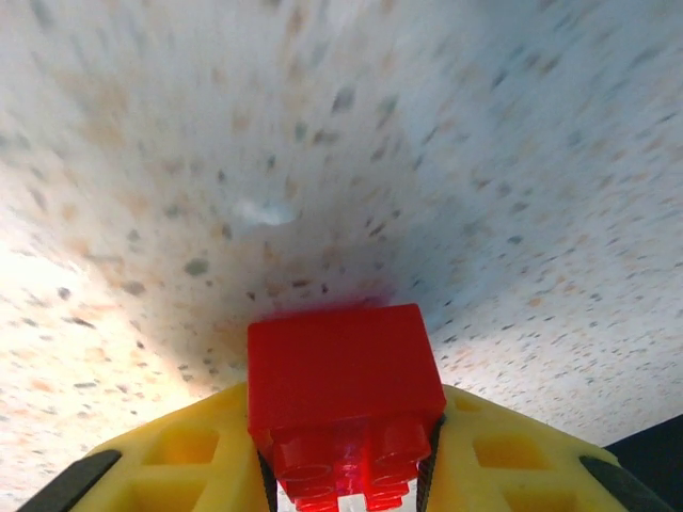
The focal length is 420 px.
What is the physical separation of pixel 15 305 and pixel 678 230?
0.131 m

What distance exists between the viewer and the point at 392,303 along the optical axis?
86 mm

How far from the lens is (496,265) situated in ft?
0.280

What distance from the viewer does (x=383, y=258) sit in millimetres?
74

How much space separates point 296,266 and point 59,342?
0.041 m

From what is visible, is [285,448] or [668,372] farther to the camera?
[668,372]

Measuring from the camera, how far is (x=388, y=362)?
6.8 cm

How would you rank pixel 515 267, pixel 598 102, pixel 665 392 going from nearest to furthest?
pixel 598 102
pixel 515 267
pixel 665 392

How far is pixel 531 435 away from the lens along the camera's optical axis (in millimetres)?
67

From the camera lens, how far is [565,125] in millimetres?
62

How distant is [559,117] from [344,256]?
3.9 centimetres

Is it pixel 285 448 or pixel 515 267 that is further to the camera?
pixel 515 267

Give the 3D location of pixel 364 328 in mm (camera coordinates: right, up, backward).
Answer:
(4, -13, -72)

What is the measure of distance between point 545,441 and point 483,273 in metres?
0.034

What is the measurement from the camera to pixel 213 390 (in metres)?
0.093

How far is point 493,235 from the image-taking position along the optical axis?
0.078 meters

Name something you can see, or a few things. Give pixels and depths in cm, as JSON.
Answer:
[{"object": "red lego", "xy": [344, 378], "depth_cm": 6.6}]

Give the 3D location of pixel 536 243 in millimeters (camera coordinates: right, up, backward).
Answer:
(39, 2, -84)
